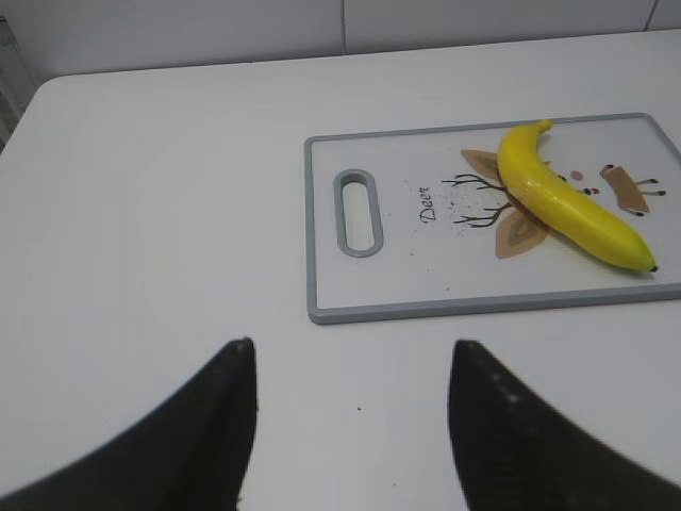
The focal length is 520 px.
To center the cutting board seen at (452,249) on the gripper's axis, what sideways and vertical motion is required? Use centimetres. right by 8.9; down by 9.2
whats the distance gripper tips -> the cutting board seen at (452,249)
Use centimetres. 34.0
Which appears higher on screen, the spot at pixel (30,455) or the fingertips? the fingertips
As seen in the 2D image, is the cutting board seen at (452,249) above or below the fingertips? above
